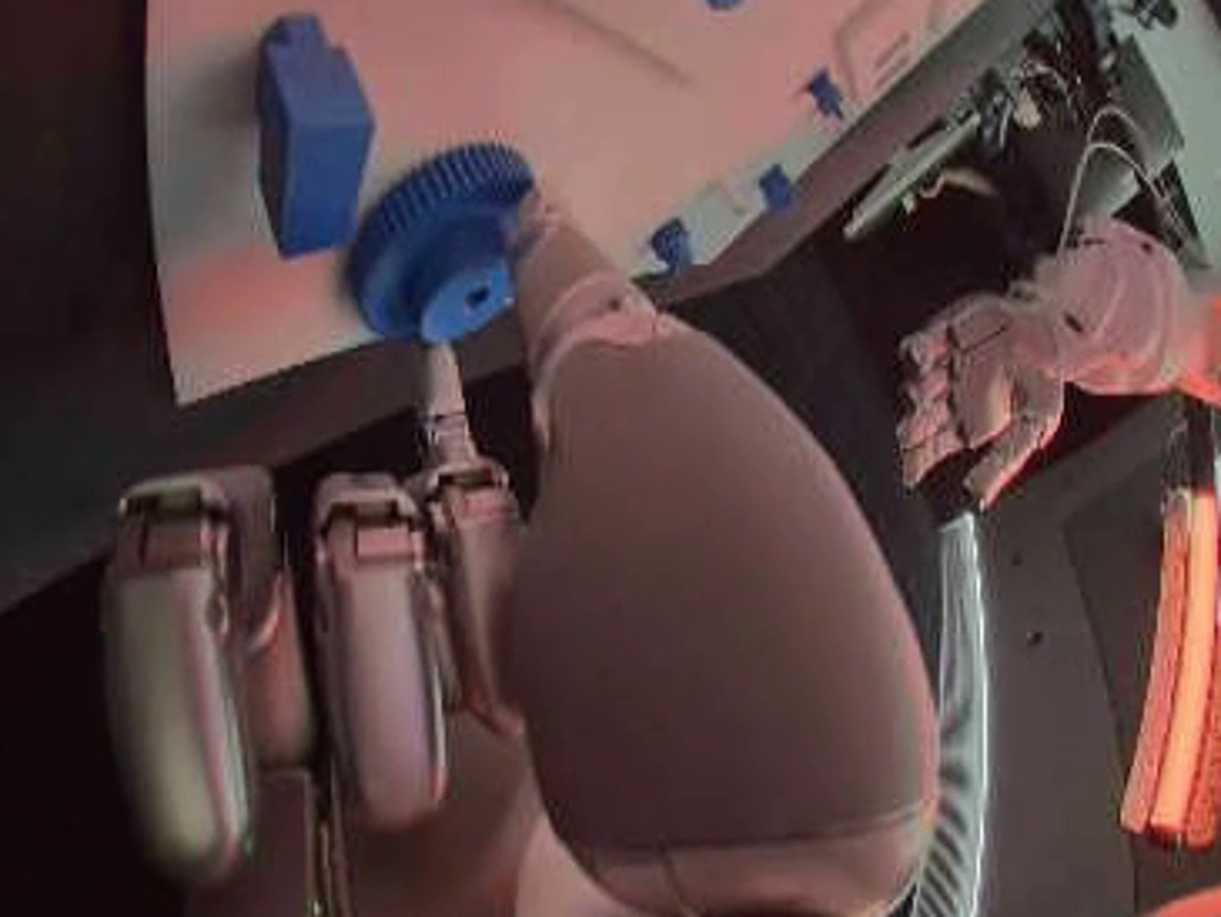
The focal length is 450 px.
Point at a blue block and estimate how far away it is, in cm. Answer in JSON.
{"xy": [319, 122], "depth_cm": 5.0}
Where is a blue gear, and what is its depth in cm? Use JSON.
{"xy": [429, 262], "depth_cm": 11.4}
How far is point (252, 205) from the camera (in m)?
0.080
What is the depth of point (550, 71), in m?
0.099
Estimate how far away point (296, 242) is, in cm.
6.3
